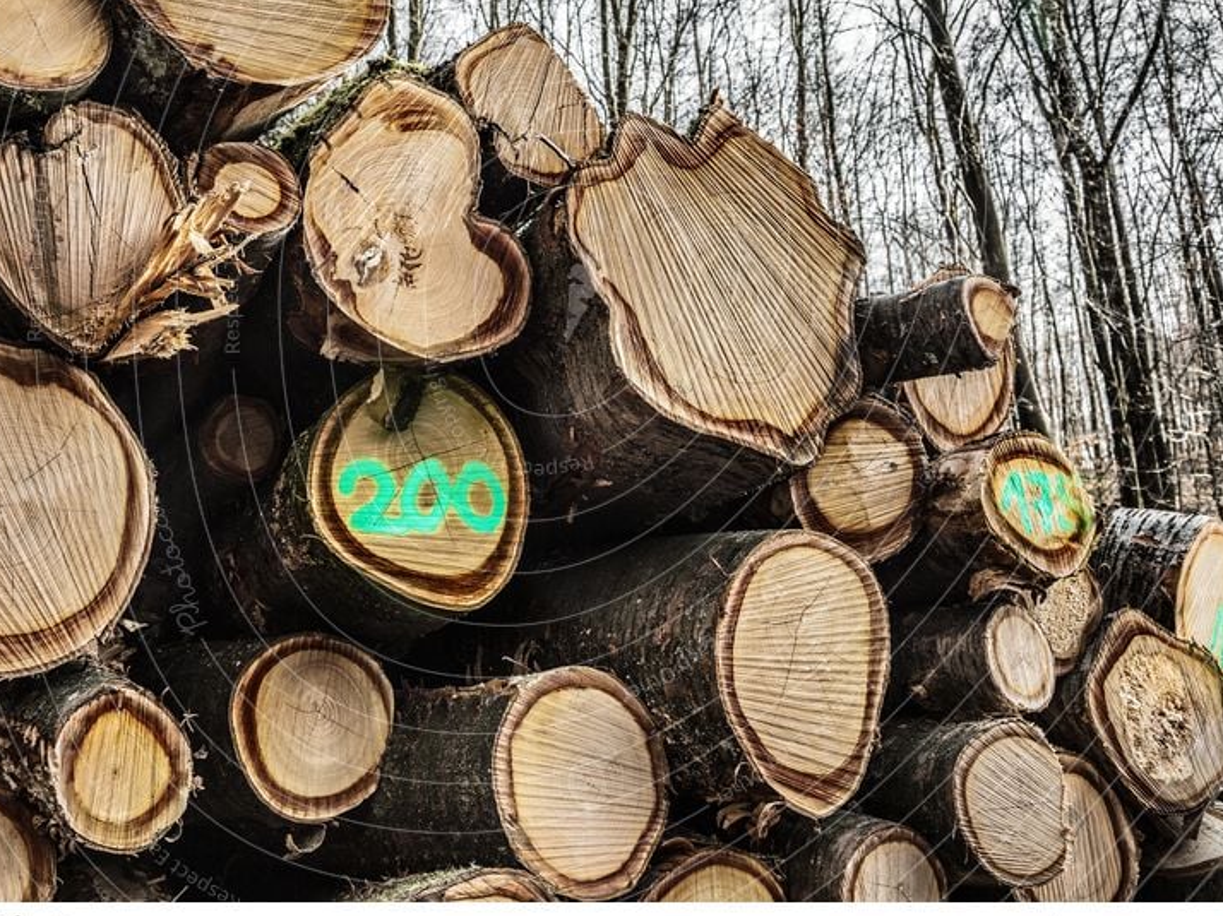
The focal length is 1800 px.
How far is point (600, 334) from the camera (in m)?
2.569
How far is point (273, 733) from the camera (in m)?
2.540
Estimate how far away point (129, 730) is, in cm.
237.3
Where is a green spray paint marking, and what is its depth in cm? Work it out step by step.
Position in the image: (411, 497)
Endpoints: (340, 493), (506, 499)
Span in the image = √((506 - 340)² + (499 - 493)²) = 166 px
Actual span ≈ 23.6 cm
Depth = focal length × actual span / span in the image = 1800 × 23.6 / 166 = 255.9 cm
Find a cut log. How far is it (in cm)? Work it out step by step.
Position in the image: (723, 656)
Endpoints: (514, 588), (881, 704)
Span in the image = √((881 - 514)² + (704 - 588)²) = 385 px
Actual span ≈ 56.2 cm
Depth = focal length × actual span / span in the image = 1800 × 56.2 / 385 = 262.8 cm
